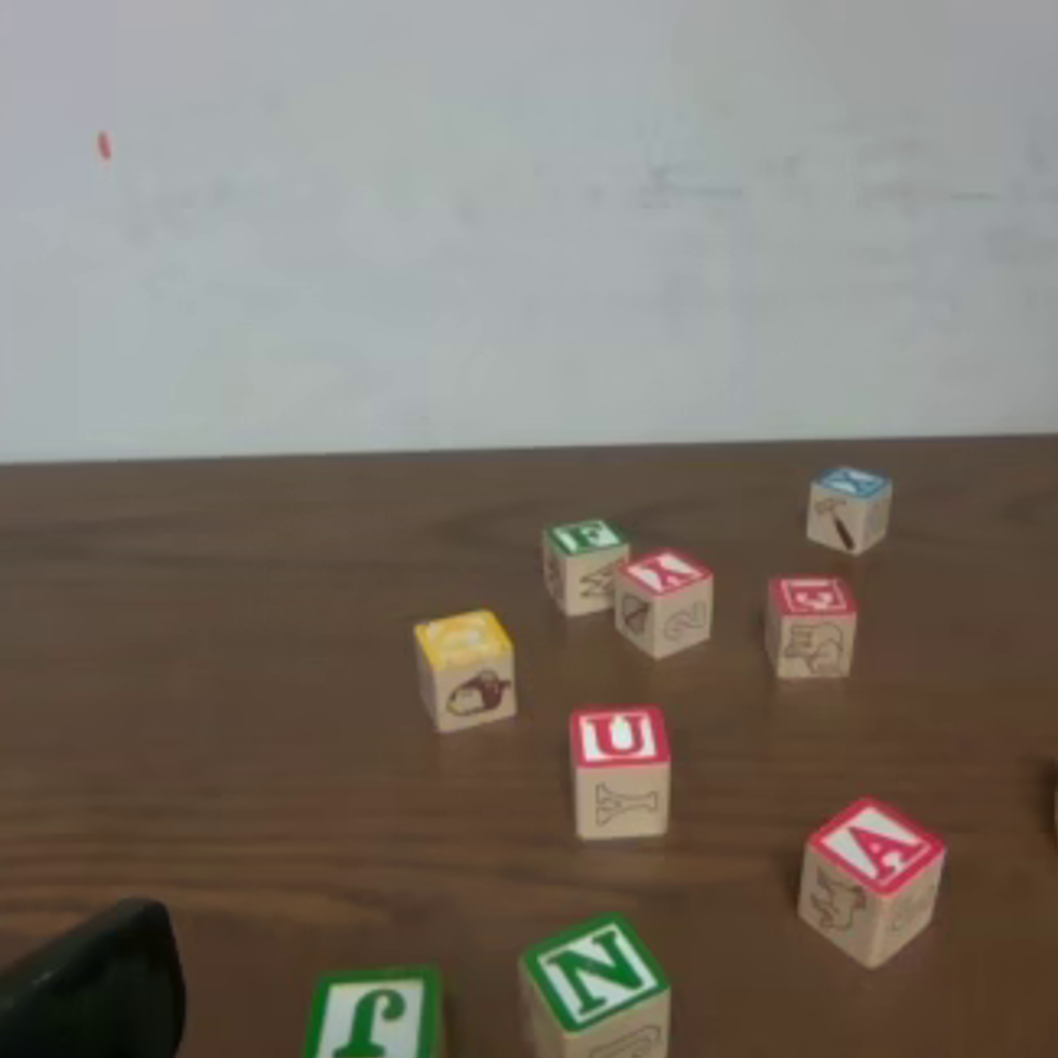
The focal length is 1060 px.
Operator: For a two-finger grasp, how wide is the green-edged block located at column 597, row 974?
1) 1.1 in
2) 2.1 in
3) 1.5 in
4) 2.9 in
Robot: 1
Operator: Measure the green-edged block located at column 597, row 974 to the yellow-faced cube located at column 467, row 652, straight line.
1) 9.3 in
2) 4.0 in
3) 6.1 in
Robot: 3
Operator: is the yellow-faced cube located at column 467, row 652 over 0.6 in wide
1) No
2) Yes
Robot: 2
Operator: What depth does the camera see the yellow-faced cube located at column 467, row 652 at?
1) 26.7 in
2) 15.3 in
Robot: 2
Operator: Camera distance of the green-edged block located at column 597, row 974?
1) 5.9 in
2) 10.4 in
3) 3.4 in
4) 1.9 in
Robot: 2
